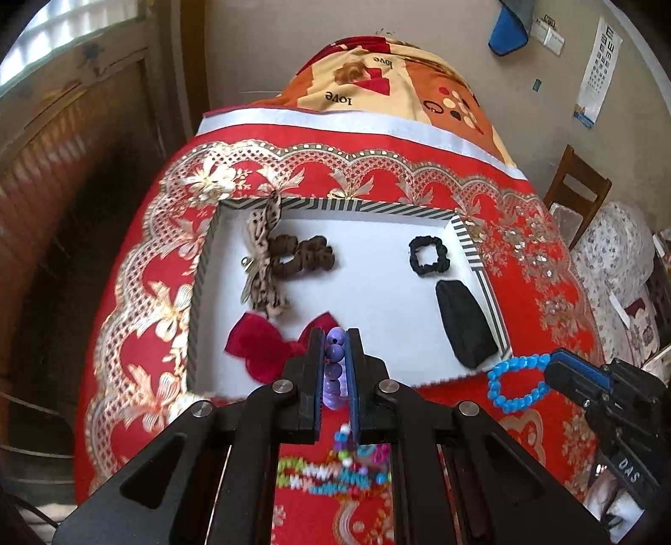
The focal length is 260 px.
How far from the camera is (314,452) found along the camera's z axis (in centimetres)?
19.3

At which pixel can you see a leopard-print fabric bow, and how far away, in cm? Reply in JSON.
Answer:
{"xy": [262, 261], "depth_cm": 27.0}

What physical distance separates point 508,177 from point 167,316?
2.174ft

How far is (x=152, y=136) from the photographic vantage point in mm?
438

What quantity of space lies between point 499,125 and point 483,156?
1.374 ft

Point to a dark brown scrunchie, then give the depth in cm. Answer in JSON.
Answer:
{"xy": [304, 256], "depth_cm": 28.0}

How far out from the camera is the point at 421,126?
0.414 m

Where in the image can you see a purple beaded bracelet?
(335,354)

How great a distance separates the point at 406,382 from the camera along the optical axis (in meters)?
0.239

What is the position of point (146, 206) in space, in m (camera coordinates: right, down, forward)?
(-0.284, -0.100, 0.310)

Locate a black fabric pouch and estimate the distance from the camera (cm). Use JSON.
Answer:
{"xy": [463, 328], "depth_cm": 25.2}

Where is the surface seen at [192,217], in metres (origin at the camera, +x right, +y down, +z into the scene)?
(-0.196, -0.077, 0.315)

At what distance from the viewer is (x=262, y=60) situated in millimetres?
519

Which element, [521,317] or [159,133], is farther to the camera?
[159,133]

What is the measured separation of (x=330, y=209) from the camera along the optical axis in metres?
0.326

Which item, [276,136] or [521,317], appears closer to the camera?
[521,317]

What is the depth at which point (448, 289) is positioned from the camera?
0.273m

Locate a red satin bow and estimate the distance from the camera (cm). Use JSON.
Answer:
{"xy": [260, 349], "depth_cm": 21.3}

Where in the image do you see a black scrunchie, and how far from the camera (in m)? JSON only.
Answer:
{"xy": [428, 255], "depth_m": 0.335}

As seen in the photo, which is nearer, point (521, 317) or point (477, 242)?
point (521, 317)

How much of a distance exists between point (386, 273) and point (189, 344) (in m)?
0.227

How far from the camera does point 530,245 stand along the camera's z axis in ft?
1.317

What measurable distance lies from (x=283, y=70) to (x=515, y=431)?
897 millimetres
